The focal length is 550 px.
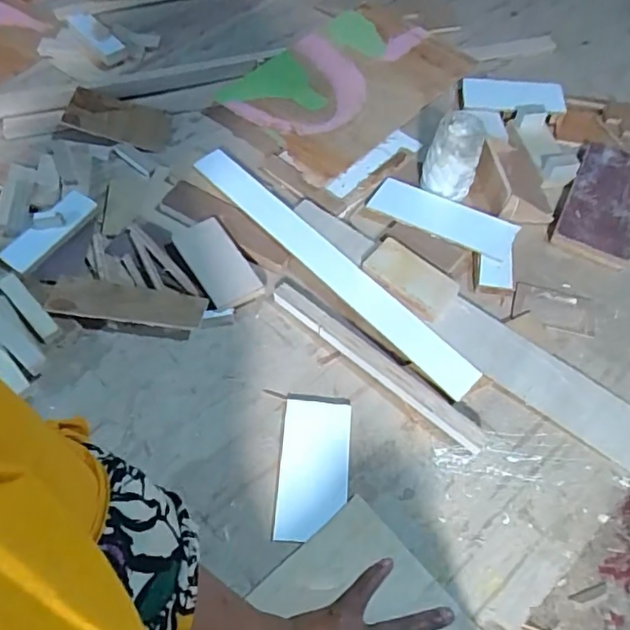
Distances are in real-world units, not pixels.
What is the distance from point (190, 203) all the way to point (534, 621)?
92.2 cm

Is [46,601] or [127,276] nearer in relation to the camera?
[46,601]

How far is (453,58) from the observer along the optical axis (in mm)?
842

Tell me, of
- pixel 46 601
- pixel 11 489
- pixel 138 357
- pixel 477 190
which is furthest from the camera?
pixel 477 190

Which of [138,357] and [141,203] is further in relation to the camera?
[141,203]

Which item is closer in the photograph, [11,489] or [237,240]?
[11,489]

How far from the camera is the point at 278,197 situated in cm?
68.5

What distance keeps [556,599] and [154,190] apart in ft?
3.17

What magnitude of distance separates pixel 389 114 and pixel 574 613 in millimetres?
904

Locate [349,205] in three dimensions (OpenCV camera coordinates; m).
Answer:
(0.043, -0.137, 0.688)

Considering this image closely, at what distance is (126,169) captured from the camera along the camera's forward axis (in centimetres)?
71.1

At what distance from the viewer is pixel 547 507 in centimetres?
51.3

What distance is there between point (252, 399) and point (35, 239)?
314 millimetres

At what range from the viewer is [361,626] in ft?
1.45

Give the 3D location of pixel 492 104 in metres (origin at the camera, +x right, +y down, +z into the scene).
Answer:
(0.252, -0.299, 0.781)

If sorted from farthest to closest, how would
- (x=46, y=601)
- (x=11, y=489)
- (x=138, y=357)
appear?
(x=138, y=357) → (x=11, y=489) → (x=46, y=601)

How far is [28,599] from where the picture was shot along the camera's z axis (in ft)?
0.57

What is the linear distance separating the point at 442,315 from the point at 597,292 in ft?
0.64

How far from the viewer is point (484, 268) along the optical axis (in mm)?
637

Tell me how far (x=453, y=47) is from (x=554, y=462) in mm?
647

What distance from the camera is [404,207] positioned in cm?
67.9

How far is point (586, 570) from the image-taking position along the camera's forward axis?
1.01 meters

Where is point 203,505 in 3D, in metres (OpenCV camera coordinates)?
(-0.103, 0.175, 0.506)
